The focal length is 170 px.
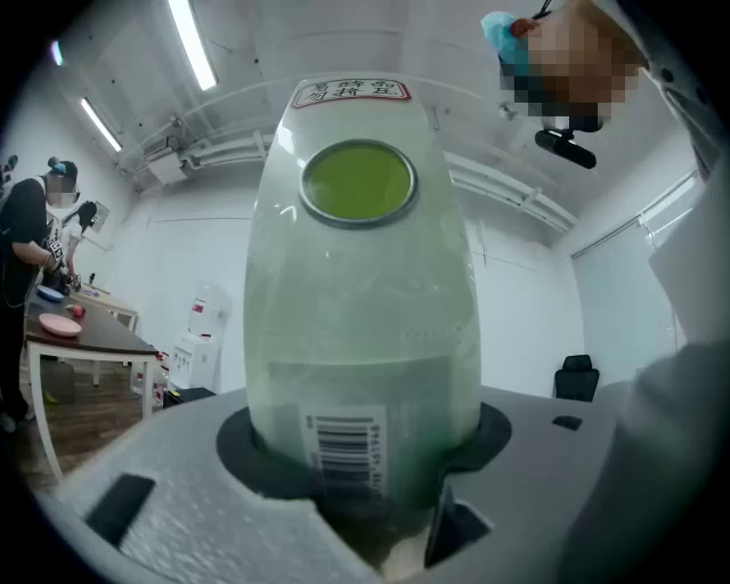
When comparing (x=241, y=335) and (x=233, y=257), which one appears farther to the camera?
(x=233, y=257)

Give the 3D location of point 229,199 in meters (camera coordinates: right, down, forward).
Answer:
(-1.797, -1.208, 1.767)

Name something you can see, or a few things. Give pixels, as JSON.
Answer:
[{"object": "dark table", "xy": [96, 332]}, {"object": "green bottle", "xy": [358, 308]}]

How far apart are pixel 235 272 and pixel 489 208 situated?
3.142 meters

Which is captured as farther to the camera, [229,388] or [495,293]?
[495,293]

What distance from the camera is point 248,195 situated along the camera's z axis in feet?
5.859

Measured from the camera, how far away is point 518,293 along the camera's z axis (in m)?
1.536

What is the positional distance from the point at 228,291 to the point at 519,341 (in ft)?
9.597

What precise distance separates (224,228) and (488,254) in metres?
3.034

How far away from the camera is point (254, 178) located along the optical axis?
6.203ft

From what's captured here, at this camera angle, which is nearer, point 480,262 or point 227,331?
point 227,331

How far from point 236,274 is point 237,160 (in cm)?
147.3

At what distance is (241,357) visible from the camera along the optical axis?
122.9cm

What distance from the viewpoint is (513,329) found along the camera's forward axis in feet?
4.628

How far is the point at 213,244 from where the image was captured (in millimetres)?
1540

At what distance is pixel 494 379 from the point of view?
4.118ft

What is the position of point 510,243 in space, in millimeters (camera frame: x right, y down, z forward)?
(1810, -586, 1745)

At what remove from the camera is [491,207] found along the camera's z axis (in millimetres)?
1918
